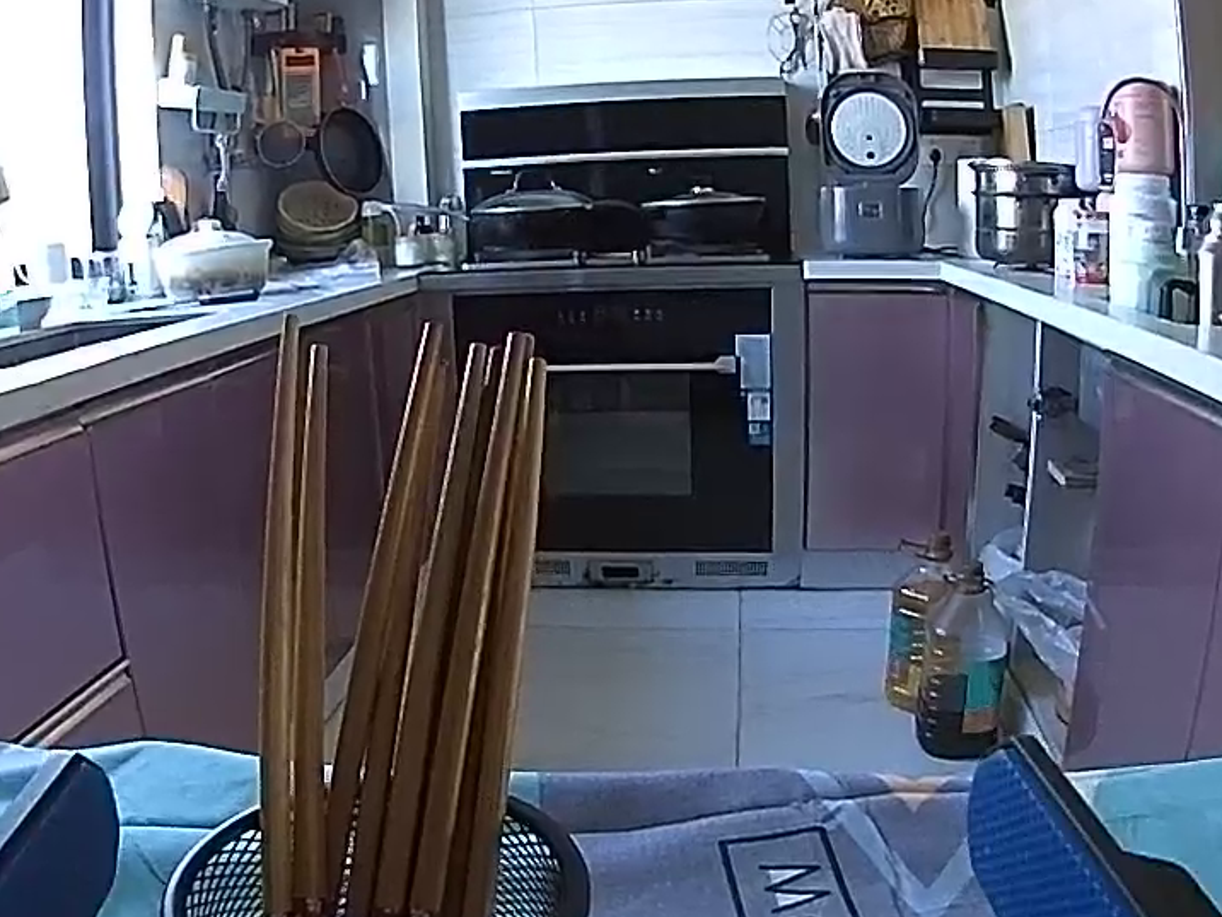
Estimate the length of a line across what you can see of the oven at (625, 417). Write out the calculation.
Physical size ≈ 76.4 cm
Edges: (625, 267), (625, 584)
Apparent size = 584 − 267 = 317 px
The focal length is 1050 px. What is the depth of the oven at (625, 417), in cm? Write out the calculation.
Distance from the camera = focal length × physical size / apparent size = 1050 × 76.4 / 317 = 253.1 cm
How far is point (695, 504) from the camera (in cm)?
248.0
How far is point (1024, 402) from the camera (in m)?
1.816
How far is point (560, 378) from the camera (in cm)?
246.0
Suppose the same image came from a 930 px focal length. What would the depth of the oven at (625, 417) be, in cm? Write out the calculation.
Distance from the camera = focal length × physical size / apparent size = 930 × 76.4 / 317 = 224.1 cm
